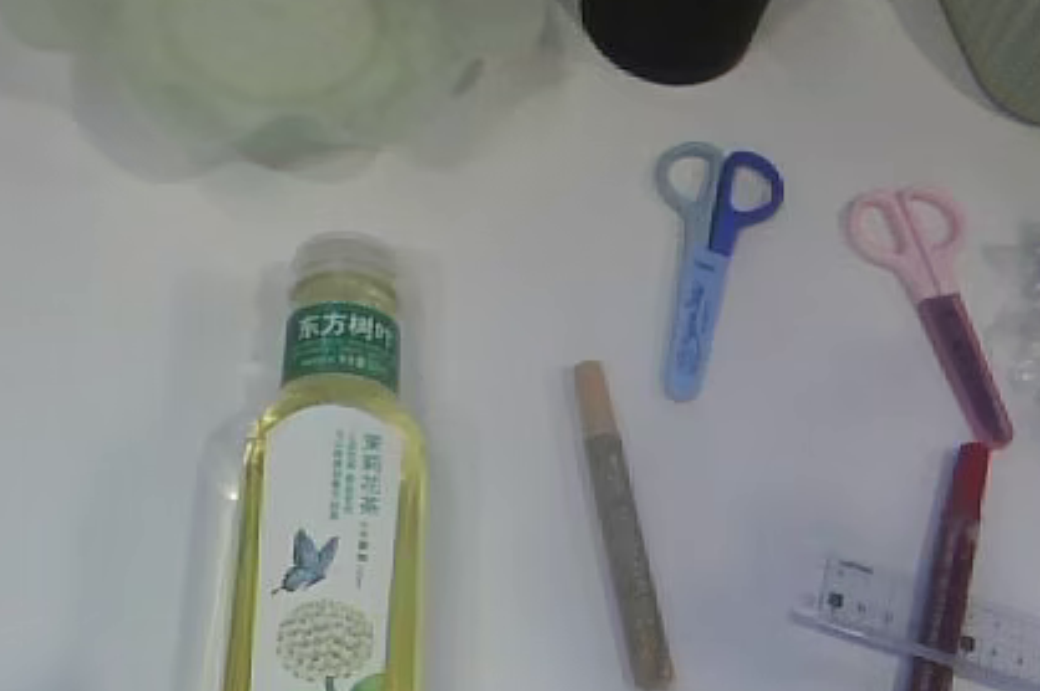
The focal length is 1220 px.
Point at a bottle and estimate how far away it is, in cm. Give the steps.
Location: (322, 652)
Edges: (241, 531), (422, 537)
Apparent size = sqrt((422 - 241)^2 + (537 - 531)^2) = 181 px
True size ≈ 5.7 cm
Depth = focal length * true size / apparent size = 1220 * 5.7 / 181 = 38.4 cm
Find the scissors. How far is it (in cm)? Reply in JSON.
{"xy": [715, 224], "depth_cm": 50.3}
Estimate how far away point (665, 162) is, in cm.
51.8
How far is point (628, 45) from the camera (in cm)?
52.5
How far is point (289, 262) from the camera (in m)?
0.476
